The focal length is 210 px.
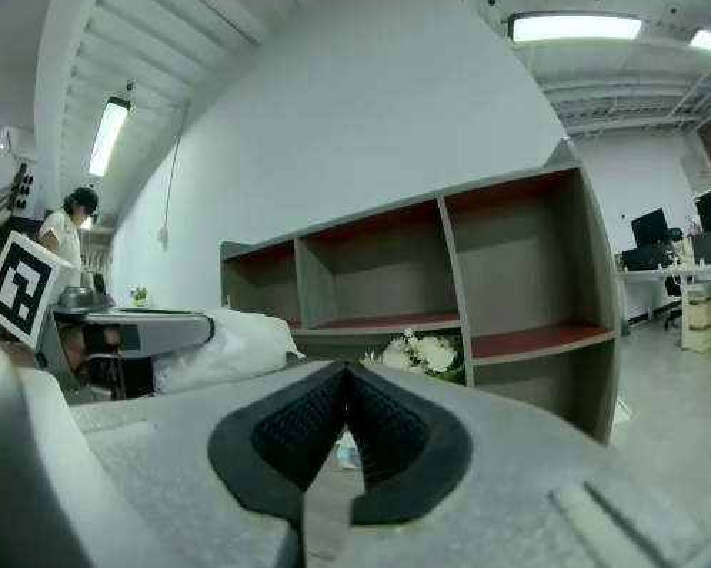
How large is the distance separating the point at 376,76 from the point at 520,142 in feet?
1.499

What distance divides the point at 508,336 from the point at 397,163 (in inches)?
17.78

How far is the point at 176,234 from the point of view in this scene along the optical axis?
101.9cm

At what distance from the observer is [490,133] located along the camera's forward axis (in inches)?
14.49

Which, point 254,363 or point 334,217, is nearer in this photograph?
point 254,363

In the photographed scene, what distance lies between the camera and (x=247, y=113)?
2.439 feet

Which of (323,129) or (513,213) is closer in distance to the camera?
(513,213)

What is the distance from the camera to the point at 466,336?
0.308 meters

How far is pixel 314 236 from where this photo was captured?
45.6 cm

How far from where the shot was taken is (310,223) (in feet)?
1.924

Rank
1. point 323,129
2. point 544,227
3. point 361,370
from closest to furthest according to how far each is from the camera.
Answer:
point 361,370
point 544,227
point 323,129

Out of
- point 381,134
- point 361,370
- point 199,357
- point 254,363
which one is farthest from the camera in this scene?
point 381,134

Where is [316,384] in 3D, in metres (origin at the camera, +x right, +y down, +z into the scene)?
(-0.016, 0.042, 0.086)

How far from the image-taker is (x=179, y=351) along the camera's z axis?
15.0 cm

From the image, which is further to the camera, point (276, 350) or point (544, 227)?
point (544, 227)

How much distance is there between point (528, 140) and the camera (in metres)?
0.332

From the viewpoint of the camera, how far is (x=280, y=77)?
65.6cm

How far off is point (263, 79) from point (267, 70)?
5.5 centimetres

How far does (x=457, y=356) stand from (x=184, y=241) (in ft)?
4.231

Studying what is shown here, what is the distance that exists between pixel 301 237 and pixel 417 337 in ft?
0.993

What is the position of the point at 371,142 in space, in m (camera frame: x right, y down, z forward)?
(0.044, -0.372, 0.495)

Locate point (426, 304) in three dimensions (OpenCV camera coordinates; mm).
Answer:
(153, 46, 458)

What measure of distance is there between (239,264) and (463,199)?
618 mm
